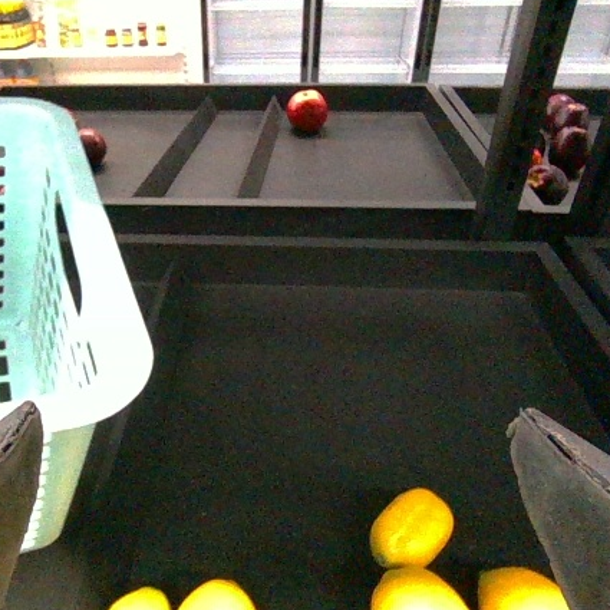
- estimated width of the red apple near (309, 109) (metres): 0.10
